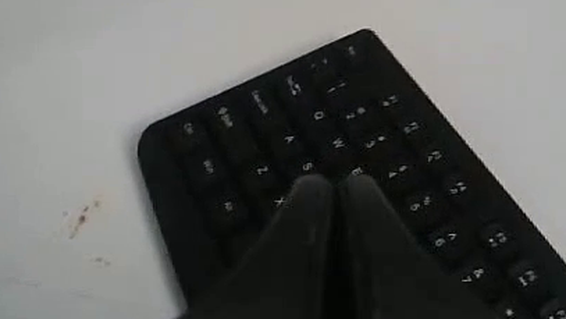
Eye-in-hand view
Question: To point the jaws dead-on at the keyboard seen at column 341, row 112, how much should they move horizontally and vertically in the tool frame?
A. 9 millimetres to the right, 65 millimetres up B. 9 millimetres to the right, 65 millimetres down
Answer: B.

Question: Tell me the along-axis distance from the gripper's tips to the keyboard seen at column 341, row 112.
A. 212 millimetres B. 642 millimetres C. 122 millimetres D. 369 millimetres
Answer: A.

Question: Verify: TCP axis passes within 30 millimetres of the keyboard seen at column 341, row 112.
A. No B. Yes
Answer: A.

